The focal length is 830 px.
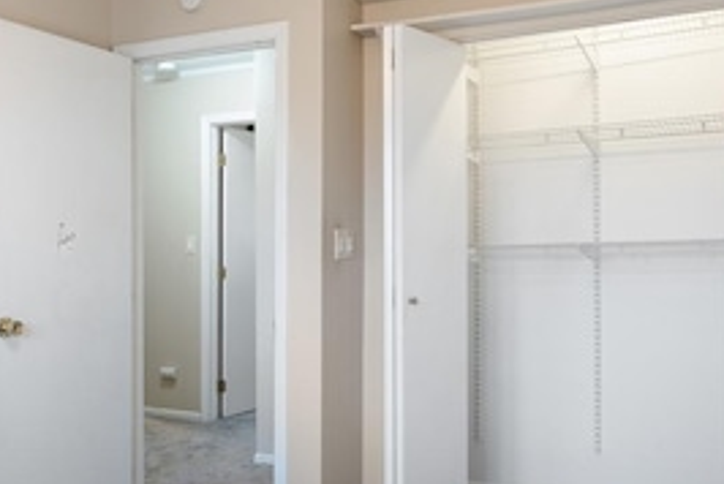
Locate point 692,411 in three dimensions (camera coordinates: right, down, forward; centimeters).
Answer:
(145, 75, 370)

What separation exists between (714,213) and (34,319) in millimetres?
2875

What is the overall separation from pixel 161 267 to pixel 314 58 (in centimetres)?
322

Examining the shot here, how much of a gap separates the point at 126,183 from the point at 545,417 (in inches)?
88.3

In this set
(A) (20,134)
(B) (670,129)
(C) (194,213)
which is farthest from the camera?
(C) (194,213)

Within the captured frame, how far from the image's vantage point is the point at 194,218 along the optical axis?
597 centimetres

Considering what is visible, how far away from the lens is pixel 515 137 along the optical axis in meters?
4.06

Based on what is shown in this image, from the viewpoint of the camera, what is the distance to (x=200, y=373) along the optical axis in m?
5.86

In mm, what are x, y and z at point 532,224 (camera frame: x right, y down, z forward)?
(811, -81, 4041)

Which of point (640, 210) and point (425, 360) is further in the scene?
point (640, 210)

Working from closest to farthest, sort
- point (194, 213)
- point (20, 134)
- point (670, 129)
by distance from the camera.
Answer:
1. point (20, 134)
2. point (670, 129)
3. point (194, 213)

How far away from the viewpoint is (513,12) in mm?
3206

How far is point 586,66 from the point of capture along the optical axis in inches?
155

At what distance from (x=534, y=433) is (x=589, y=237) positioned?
38.4 inches

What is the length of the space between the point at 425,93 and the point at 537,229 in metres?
1.10

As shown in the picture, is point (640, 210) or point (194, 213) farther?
point (194, 213)

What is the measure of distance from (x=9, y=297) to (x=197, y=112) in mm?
3129

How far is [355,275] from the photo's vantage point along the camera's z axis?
11.6 ft

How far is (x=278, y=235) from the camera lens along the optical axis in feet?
11.2

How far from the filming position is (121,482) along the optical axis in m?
3.56

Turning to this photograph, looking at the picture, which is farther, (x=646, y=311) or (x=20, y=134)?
(x=646, y=311)

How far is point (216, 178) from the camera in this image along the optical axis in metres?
5.94

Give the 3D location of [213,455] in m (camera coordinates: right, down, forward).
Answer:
(-0.90, 1.29, 4.90)
